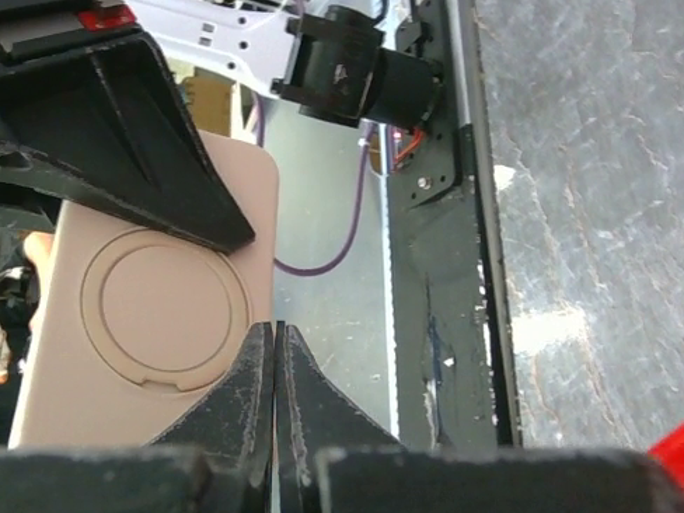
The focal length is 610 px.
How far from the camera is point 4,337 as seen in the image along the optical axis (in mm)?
946

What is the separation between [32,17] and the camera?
0.179 meters

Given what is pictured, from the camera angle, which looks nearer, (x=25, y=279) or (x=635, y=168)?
(x=635, y=168)

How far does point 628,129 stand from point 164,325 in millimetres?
321

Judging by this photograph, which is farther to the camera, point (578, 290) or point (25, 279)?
point (25, 279)

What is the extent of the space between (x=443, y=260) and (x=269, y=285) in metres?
0.324

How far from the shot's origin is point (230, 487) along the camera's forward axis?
42 millimetres

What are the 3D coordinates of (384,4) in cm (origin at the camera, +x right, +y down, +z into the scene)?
(4.3, -26.2, 63.7)

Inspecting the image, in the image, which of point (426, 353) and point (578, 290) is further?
point (426, 353)

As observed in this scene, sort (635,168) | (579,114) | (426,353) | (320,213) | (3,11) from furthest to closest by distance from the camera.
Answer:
(320,213), (426,353), (579,114), (635,168), (3,11)

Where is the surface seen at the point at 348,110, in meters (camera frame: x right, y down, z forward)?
(0.004, -0.119, 0.495)

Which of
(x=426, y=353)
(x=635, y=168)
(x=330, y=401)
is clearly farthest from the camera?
(x=426, y=353)

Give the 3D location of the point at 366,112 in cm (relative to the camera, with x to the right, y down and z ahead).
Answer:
(2.0, -12.4, 52.6)

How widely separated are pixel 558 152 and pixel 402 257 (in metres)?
0.181

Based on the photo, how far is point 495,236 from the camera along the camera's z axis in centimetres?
48.8

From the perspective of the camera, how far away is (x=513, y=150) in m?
0.470

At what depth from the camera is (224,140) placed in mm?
224

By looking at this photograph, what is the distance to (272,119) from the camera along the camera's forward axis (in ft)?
3.020

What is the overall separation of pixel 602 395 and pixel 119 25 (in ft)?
1.090

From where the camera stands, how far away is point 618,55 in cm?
40.1

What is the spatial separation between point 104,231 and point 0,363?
36.38 inches

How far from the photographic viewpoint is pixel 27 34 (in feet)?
0.578

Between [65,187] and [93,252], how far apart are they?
22mm
